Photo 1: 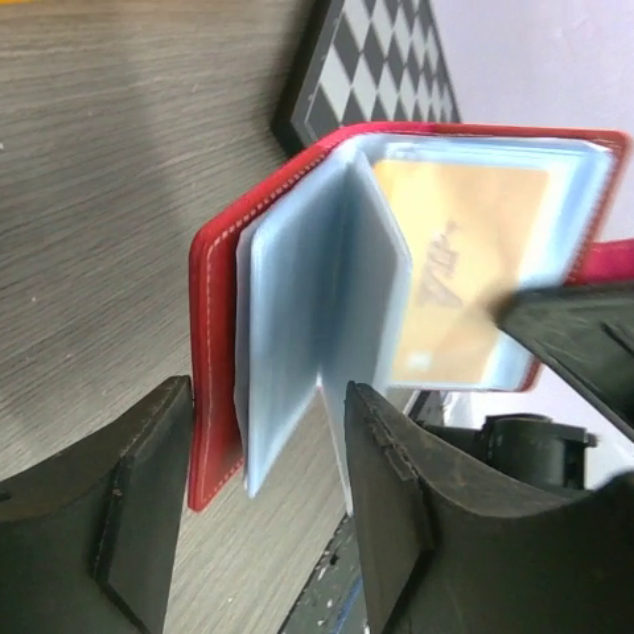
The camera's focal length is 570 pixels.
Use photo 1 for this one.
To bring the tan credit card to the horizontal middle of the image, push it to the left.
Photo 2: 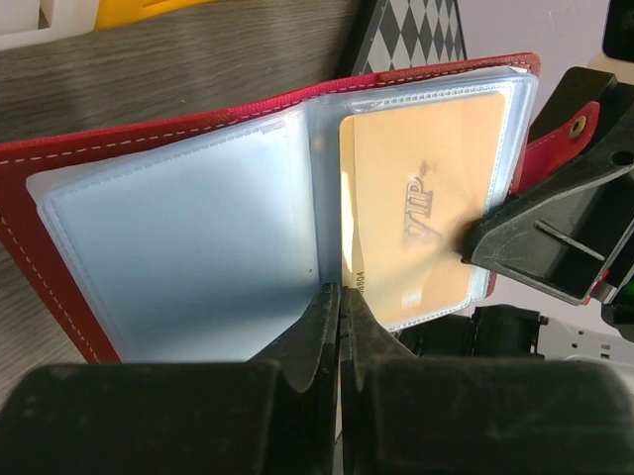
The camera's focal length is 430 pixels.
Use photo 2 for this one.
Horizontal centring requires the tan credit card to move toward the left.
